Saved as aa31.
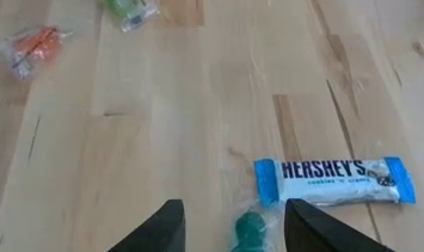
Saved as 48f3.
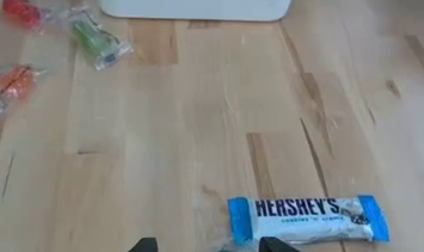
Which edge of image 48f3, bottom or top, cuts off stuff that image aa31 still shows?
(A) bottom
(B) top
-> A
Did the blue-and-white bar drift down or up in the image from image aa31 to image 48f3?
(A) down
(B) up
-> A
